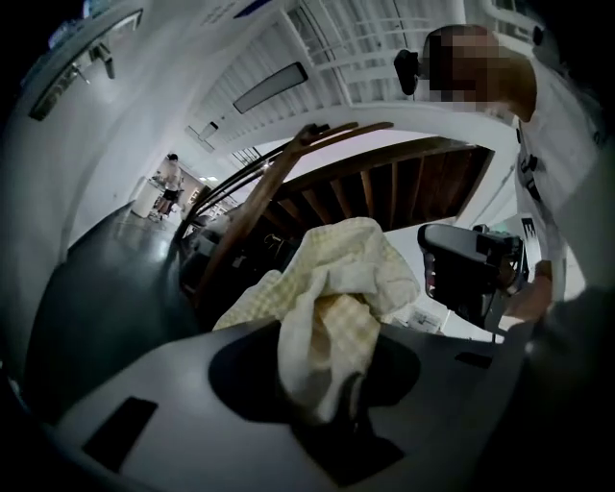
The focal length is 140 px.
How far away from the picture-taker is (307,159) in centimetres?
188.9

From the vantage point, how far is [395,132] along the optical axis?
1.213 m

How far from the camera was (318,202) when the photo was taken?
1.524 meters

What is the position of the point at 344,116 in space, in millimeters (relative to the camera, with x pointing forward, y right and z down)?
(1194, 360, -1333)

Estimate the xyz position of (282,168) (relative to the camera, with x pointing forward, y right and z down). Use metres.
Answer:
(1.329, -0.265, -0.758)

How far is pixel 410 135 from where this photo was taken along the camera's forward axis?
1.153m

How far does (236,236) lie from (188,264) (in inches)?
29.06

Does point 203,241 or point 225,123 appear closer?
point 203,241

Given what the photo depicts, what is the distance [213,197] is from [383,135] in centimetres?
251.4

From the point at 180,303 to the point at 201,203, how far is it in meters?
1.821

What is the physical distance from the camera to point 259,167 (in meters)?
1.637

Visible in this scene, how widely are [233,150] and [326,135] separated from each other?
9.006 feet

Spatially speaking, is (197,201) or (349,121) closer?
(349,121)

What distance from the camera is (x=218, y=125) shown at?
2213 millimetres

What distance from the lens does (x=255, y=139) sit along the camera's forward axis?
7.411 ft

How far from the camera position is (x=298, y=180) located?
130.9 cm
